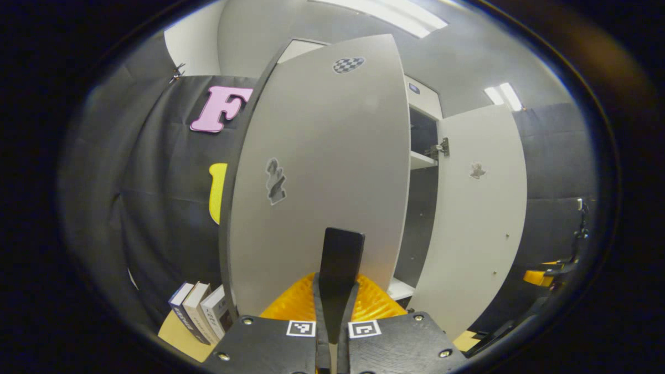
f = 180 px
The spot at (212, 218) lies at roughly 60cm from the camera.
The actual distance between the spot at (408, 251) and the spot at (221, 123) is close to 93cm.
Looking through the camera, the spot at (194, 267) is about 52cm away.
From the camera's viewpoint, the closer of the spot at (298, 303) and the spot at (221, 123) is the spot at (298, 303).
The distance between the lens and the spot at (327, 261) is 12cm.
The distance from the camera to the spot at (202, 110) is 63cm.
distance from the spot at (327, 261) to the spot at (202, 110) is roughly 96cm
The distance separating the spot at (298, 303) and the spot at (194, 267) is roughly 80cm.
